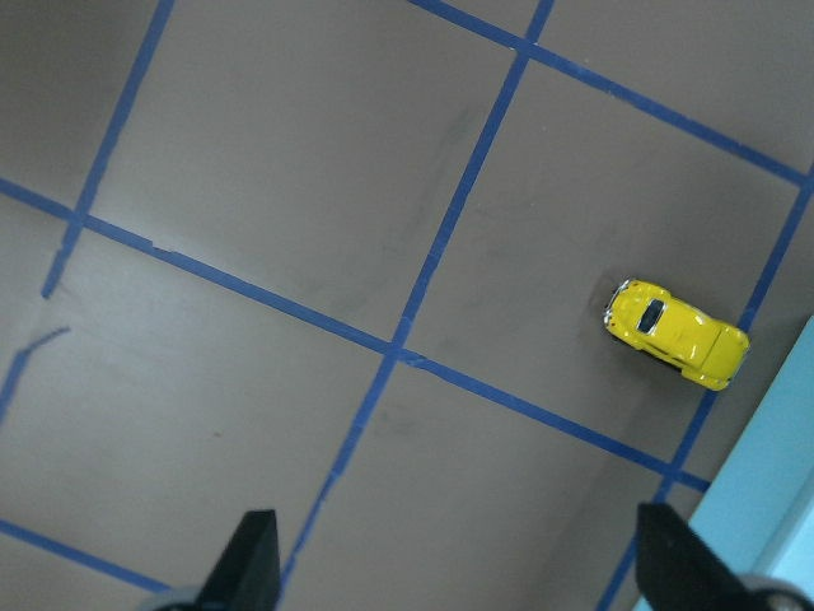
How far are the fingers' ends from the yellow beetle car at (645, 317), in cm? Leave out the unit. 30.5
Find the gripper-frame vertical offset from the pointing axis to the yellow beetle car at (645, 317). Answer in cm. up 2.6
